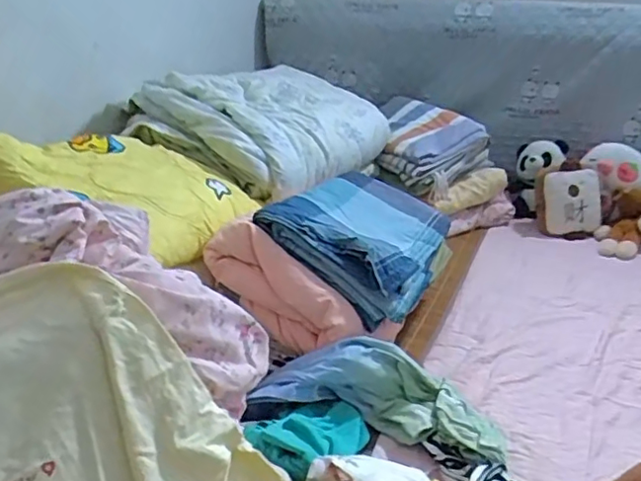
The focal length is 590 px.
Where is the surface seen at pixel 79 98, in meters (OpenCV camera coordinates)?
(-0.526, -0.311, 1.320)

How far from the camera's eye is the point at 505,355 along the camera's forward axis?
106.9 cm

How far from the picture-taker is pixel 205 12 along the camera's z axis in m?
1.603

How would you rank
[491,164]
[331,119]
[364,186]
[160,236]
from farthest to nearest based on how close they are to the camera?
[491,164] > [331,119] > [364,186] > [160,236]

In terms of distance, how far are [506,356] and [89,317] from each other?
77.3cm

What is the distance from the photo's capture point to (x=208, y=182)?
1100 millimetres

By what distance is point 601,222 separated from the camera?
5.039ft

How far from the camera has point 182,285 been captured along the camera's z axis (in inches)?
25.10

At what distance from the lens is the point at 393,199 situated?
1.185 m

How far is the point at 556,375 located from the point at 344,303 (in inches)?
16.28

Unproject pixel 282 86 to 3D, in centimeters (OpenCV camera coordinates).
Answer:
(-9.0, -37.6, 143.8)

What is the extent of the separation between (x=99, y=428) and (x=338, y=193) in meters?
0.713

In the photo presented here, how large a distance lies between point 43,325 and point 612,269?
1.301 meters

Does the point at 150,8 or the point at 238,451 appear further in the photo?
the point at 150,8

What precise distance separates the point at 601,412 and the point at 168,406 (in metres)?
0.704

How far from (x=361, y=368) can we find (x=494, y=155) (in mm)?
1110

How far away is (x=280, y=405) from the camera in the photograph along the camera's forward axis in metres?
0.857

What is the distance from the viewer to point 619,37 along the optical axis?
5.241 feet

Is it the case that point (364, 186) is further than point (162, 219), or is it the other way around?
point (364, 186)

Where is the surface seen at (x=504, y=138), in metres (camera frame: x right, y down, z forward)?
(0.564, -0.313, 1.768)

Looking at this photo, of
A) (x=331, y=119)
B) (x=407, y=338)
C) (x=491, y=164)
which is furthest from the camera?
(x=491, y=164)

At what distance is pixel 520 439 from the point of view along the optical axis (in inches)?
33.92
